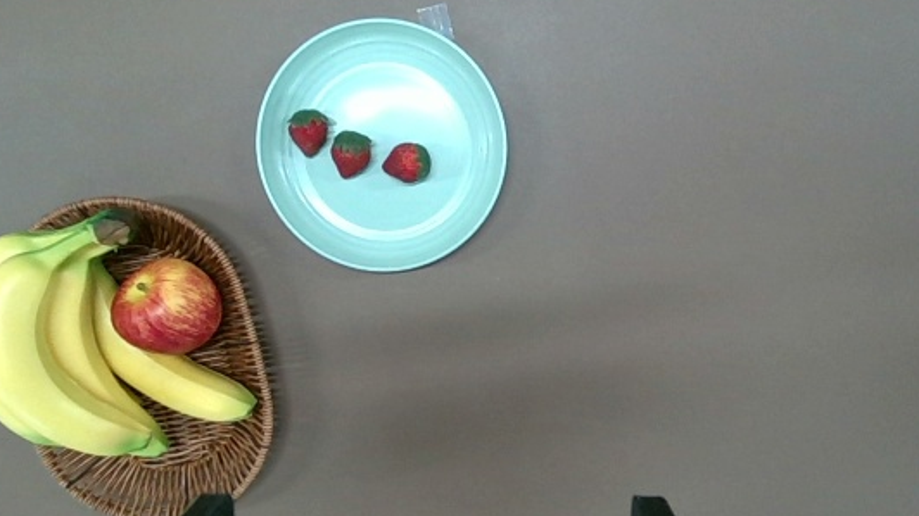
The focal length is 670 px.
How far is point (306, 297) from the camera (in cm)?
57.0
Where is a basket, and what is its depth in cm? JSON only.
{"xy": [213, 458], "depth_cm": 57.4}
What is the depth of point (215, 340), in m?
0.559
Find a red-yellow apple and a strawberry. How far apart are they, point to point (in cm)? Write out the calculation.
Red-yellow apple: pixel (166, 309), depth ≈ 50.0 cm
Strawberry: pixel (408, 163), depth ≈ 52.5 cm
Difference in the image plane ≈ 21.2 cm
Depth difference = 52.5 - 50.0 = 2.5 cm
Straight-line distance = √(difference in the image plane² + depth difference²) = √(21.2² + 2.5²) = 21.3 cm
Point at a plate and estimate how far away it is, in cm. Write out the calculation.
Pixel: (392, 81)
Opposite edges: (381, 19), (381, 271)
Size in the image = 271 - 19 = 252 px
Actual size ≈ 19.9 cm
Distance from the camera = focal length · actual size / size in the image = 670 · 19.9 / 252 = 52.9 cm
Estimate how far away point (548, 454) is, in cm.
58.9
